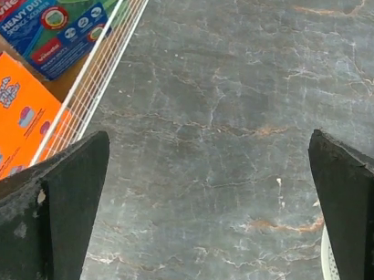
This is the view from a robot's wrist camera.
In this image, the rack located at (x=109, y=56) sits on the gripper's left.
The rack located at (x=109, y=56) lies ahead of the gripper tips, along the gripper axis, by twenty-one centimetres.
